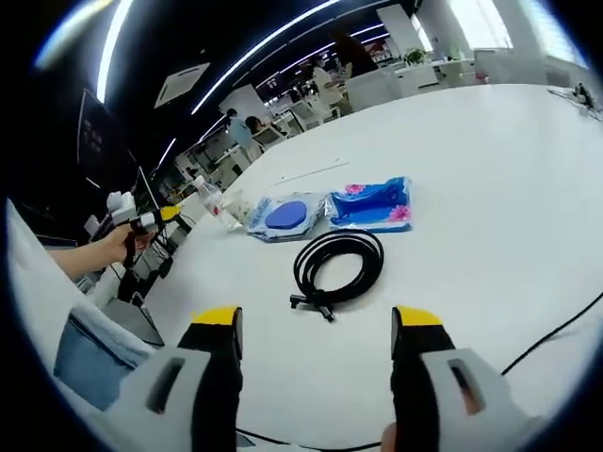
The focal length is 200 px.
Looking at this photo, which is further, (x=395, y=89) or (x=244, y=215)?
(x=395, y=89)

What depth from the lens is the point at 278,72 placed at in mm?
2844

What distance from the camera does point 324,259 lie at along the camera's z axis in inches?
10.63

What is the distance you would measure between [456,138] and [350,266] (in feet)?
1.195

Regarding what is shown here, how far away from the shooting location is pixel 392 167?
36.5 cm

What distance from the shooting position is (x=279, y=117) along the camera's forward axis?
3.458 meters

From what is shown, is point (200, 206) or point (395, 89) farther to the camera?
point (200, 206)

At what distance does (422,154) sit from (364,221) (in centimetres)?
20.7

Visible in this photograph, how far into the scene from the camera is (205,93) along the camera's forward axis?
11.922 ft

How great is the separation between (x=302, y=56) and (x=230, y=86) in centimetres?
220.1

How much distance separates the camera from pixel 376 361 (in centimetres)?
14.1

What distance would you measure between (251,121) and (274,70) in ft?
10.584

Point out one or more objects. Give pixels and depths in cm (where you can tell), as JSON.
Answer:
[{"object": "disc packet", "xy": [283, 217], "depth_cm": 40.6}, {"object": "coiled black cable", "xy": [337, 266]}, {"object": "blue tissue pack", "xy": [367, 204], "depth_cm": 29.3}]

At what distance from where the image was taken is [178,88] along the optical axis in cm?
232.2

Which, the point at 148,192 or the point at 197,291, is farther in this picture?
the point at 148,192

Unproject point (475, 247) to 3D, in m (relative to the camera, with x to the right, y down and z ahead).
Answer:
(0.182, 0.030, 0.164)

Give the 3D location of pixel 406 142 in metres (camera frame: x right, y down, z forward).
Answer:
(0.227, -0.186, 0.412)

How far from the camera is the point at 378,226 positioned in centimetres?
26.4
